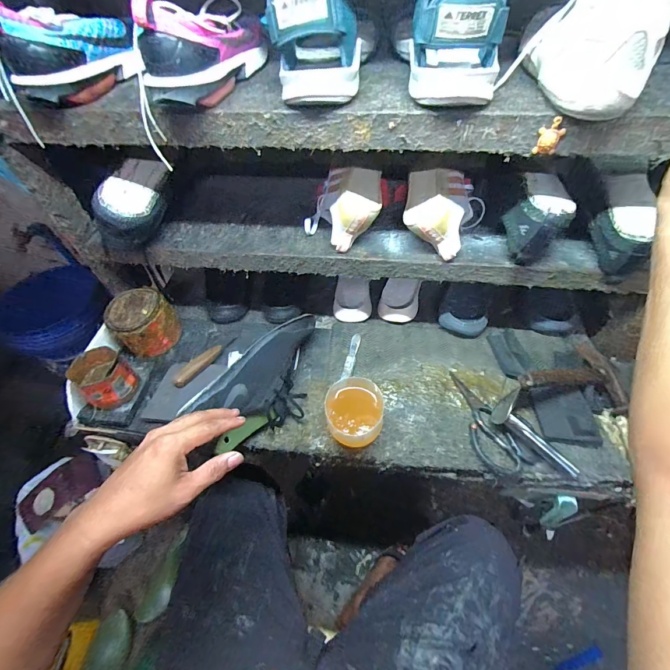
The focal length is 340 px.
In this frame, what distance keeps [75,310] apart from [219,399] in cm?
120.7

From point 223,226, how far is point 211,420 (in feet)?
1.194

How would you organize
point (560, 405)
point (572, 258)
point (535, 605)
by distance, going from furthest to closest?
point (535, 605), point (560, 405), point (572, 258)

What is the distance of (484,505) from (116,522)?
1.022m

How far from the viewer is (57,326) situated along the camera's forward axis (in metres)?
1.332

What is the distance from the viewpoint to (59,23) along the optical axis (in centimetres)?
36.5

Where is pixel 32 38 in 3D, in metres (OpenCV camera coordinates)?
(-0.314, -0.308, 0.352)

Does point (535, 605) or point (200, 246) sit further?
point (535, 605)

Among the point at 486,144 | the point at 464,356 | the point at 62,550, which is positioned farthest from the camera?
the point at 464,356

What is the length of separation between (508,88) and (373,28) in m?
0.367

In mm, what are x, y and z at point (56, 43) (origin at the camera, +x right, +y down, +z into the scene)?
(-297, -311, 362)

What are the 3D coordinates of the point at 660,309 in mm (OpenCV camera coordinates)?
(275, -21, 287)

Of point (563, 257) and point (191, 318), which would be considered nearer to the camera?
point (563, 257)

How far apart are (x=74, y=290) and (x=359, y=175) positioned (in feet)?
4.307

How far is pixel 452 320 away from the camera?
2.110 feet

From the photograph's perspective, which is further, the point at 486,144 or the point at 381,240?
the point at 381,240

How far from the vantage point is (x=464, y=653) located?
44.6 centimetres

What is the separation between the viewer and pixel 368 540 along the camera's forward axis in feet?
3.220

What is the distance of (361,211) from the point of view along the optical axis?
48.2 cm

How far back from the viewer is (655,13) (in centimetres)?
27.1

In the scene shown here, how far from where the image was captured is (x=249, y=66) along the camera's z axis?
0.430 m

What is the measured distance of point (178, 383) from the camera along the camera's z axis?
608 mm

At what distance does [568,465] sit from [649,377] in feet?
0.910
